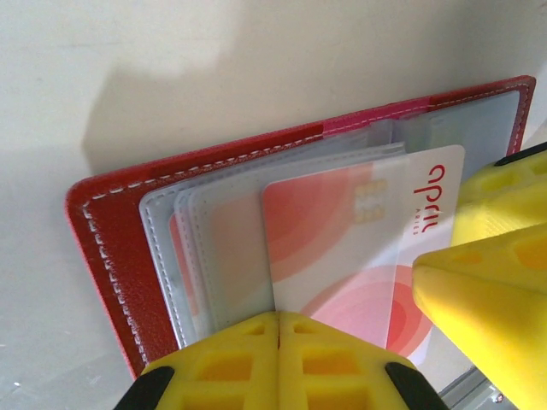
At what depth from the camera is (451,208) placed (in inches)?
3.76

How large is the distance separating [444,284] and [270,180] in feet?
0.154

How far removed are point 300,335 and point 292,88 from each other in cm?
5.7

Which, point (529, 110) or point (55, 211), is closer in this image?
point (55, 211)

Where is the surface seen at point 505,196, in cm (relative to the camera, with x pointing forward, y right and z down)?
(9.1, 6.4, -0.2)

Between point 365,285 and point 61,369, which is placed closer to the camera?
point 61,369

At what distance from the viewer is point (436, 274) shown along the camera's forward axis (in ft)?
0.258

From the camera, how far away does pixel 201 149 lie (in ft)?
0.237

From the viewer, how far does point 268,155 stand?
78 mm

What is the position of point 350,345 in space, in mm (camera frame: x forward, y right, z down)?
(70, 16, 30)

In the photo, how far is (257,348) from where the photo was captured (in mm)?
70

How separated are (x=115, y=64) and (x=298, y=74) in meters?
0.039

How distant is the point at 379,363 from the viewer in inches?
2.49

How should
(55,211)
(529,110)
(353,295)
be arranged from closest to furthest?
(55,211), (353,295), (529,110)

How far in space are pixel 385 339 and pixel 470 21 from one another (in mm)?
105

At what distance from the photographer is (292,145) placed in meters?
0.082

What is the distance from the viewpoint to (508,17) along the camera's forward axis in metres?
0.112
